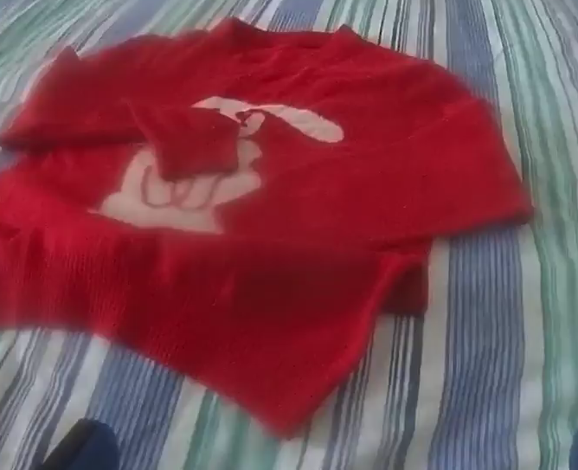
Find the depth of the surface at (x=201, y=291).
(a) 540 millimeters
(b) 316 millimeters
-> (b)
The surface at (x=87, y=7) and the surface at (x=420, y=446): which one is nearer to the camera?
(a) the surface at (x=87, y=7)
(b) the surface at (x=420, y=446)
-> (b)
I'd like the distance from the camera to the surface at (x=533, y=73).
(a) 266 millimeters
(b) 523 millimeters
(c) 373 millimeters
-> (b)
